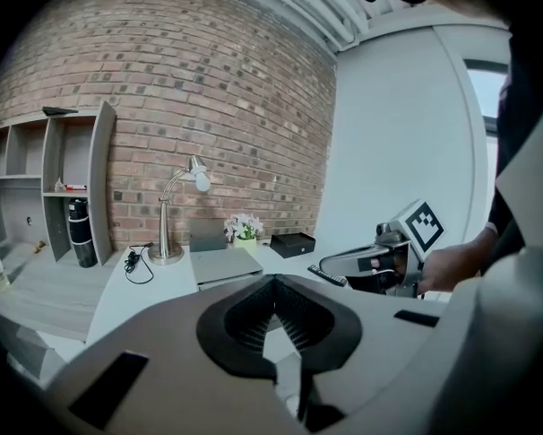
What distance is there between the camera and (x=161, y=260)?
432 millimetres

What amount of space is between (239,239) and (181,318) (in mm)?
613

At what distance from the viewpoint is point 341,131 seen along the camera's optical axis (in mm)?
954

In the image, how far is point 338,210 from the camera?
1.034m

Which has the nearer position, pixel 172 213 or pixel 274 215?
pixel 172 213

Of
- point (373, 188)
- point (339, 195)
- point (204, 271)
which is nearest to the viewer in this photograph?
point (204, 271)

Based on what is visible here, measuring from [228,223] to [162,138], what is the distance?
1.629 feet

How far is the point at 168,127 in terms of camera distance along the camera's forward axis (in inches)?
16.82

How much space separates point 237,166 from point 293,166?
39.9cm

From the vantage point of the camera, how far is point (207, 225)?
586 millimetres

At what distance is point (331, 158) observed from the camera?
41.79 inches

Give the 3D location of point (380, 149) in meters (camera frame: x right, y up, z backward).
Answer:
(0.777, 0.476, -0.739)

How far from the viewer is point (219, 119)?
53.7 centimetres

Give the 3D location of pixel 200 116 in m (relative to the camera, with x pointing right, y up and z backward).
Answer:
(-0.329, 0.462, -0.485)

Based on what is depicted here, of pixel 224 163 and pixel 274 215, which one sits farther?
pixel 274 215

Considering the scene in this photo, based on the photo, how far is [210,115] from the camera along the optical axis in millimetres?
508

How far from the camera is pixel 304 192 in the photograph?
3.287 ft

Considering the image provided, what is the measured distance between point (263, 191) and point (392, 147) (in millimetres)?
937

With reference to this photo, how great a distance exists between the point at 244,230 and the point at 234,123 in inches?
21.26

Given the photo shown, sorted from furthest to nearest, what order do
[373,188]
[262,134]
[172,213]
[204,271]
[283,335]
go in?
[373,188], [262,134], [172,213], [204,271], [283,335]

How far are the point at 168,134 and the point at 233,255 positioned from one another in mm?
599

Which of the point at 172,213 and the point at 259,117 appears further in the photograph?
the point at 259,117

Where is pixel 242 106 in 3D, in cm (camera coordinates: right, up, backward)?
(-15.4, 58.1, -57.3)
